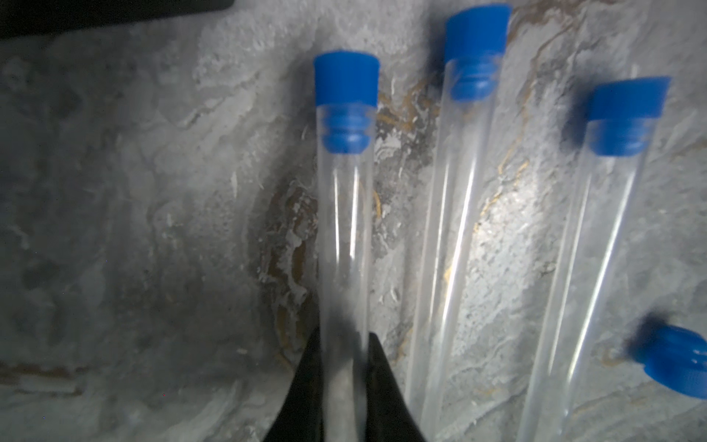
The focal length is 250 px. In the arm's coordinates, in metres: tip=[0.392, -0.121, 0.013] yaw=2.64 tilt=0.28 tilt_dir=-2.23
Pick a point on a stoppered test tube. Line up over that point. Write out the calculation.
Stoppered test tube: pixel (627, 103)
Where the gripper would land: (349, 348)
Offset right in the picture ≈ 0.082 m
Offset up in the picture ≈ 0.081 m
Picture right, in the arm's axes = (cos(yaw), sin(yaw)) = (cos(2.64), sin(2.64)) = (-0.877, 0.481)
Picture up, in the arm's axes = (-sin(yaw), cos(yaw)) = (-0.481, -0.877)
Move = offset right × picture right + offset up × picture up = 0.082 × (-0.877, 0.481) + 0.081 × (-0.481, -0.877) = (-0.111, -0.032) m
Goal = tip + move = (0.392, -0.121) + (-0.111, -0.032) = (0.281, -0.153) m
Length of the move = √((-0.111)² + (-0.032)²) = 0.116 m
Already lined up (within 0.02 m)? 0.116 ≥ 0.02, so no
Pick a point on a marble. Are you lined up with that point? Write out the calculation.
Marble: pixel (158, 132)
Where the gripper would land: (349, 348)
Offset right in the picture ≈ -0.060 m
Offset up in the picture ≈ 0.076 m
Picture right, in the arm's axes = (cos(yaw), sin(yaw)) = (cos(2.64), sin(2.64)) = (-0.877, 0.481)
Picture up, in the arm's axes = (-sin(yaw), cos(yaw)) = (-0.481, -0.877)
Move = offset right × picture right + offset up × picture up = -0.060 × (-0.877, 0.481) + 0.076 × (-0.481, -0.877) = (0.016, -0.096) m
Goal = tip + move = (0.392, -0.121) + (0.016, -0.096) = (0.408, -0.217) m
Length of the move = √(0.016² + (-0.096)²) = 0.097 m
Lined up (within 0.02 m)? 0.097 ≥ 0.02, so no
